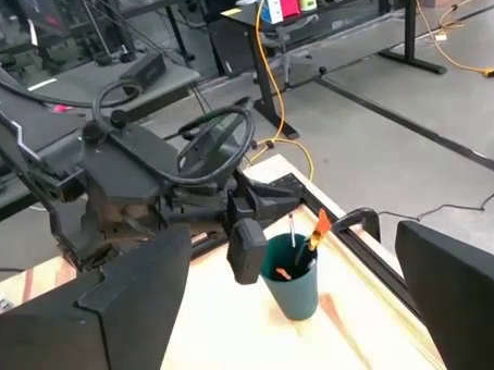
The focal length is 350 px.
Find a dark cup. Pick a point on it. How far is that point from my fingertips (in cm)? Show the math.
Where the fingertips would meet: at (301, 233), depth ~ 10.9 cm
Dark cup: at (295, 293), depth ~ 44.3 cm
Ahead = object depth - fingertip depth = 44.3 - 10.9 = 33.4 cm
Right of the fingertips ~ 2.5 cm
Down from the fingertips ~ 13.2 cm
Straight-line distance = sqrt(ahead**2 + right**2 + down**2) = sqrt(33.4**2 + 2.5**2 + 13.2**2) = 36.0 cm
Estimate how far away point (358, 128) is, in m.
2.476
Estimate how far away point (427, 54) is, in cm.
317.0
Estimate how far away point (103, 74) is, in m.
1.176
